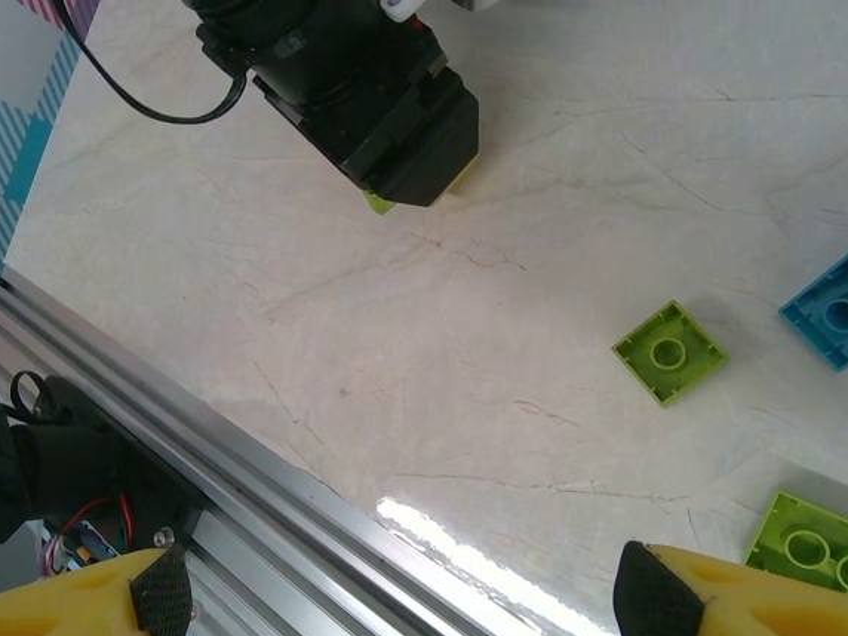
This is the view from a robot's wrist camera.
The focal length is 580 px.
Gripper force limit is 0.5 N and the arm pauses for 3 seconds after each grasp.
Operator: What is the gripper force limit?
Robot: The gripper force limit is 0.5 N.
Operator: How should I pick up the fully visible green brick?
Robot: Grip it gently by two opposite sides and lift it straight up.
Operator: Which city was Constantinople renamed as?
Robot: Istanbul
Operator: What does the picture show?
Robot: A robot's wrist camera looks down at a pale marbled surface with a few toy bricks, a metal rail and black robot parts.
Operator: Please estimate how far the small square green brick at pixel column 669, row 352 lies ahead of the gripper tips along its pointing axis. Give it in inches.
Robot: 5.8
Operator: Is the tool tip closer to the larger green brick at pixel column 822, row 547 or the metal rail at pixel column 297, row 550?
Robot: larger green brick
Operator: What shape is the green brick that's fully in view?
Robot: Square
